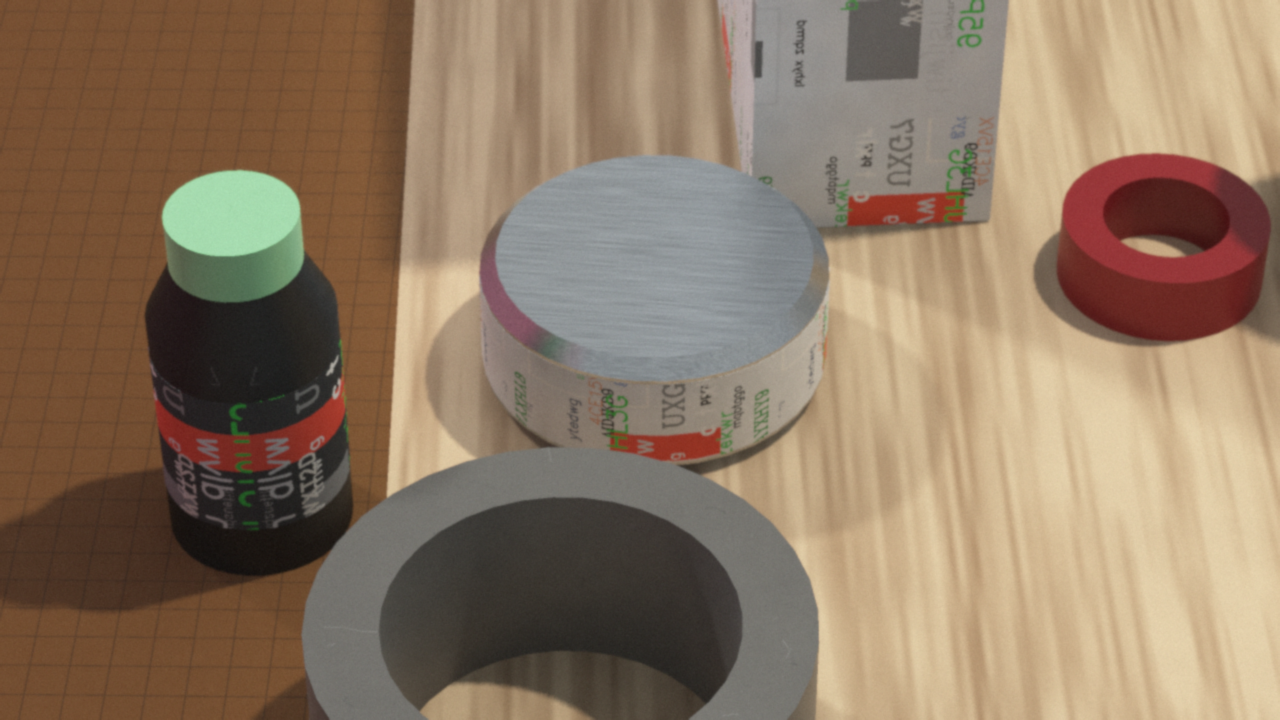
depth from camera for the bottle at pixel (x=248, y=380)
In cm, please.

74.4

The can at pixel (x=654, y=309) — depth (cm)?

80.1

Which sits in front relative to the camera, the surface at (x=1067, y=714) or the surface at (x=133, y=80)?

surface at (x=1067, y=714)

